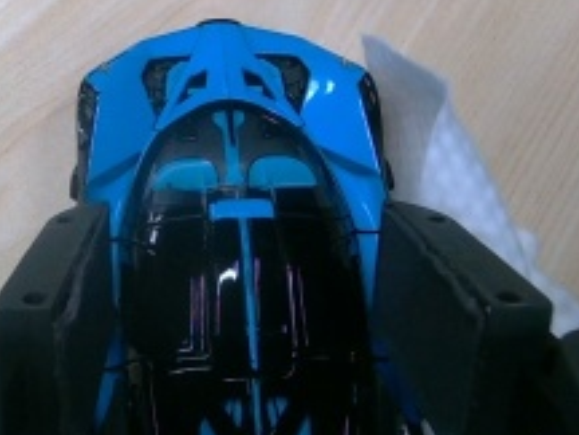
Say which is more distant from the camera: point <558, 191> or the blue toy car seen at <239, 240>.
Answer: point <558, 191>
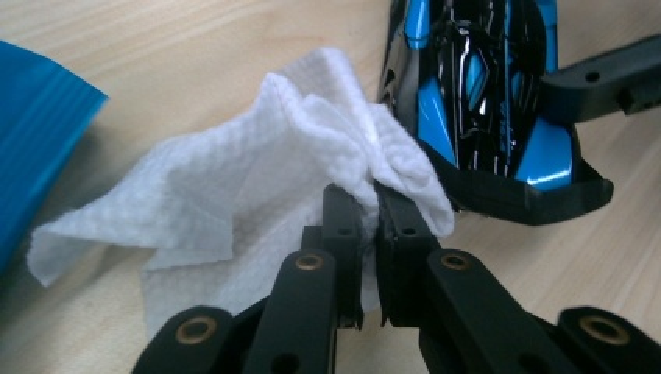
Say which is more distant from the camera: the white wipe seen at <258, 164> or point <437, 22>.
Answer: point <437, 22>
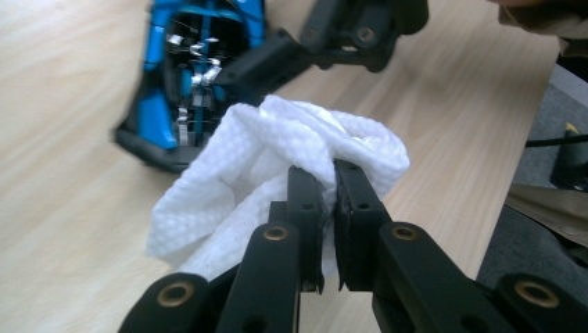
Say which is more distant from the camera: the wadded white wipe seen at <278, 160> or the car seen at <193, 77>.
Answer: car
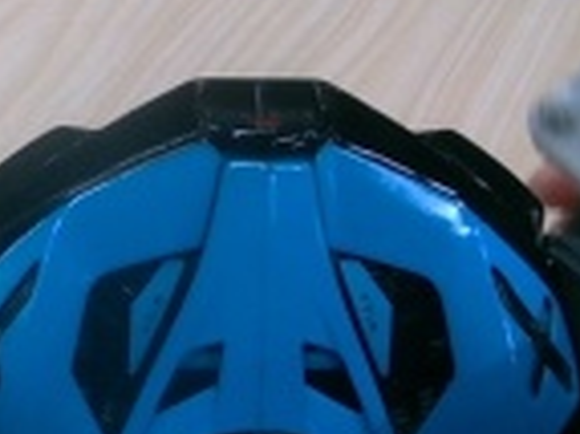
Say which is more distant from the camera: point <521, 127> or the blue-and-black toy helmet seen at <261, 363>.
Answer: point <521, 127>
